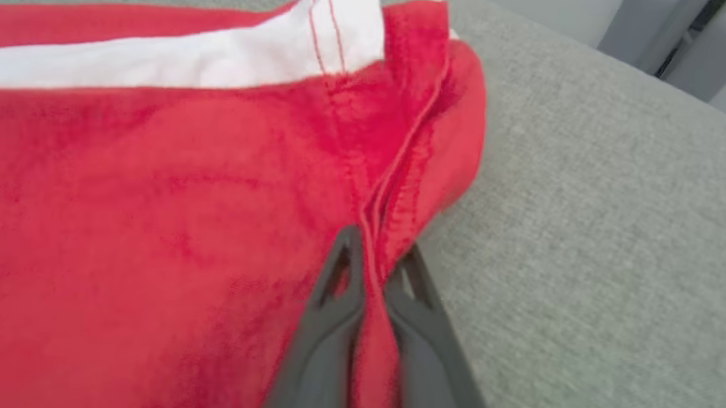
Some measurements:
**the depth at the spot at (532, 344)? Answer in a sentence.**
Its depth is about 13.4 centimetres.

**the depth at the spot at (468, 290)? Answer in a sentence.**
Its depth is about 14.2 centimetres.

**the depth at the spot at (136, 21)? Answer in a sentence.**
Its depth is about 16.2 centimetres.

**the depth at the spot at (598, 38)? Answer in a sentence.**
Its depth is about 40.5 centimetres.

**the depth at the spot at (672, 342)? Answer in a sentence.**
Its depth is about 13.9 centimetres.

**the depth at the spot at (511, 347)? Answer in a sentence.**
Its depth is about 13.3 centimetres.

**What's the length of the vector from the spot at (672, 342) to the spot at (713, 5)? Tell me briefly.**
Around 32.3 centimetres, point to point.

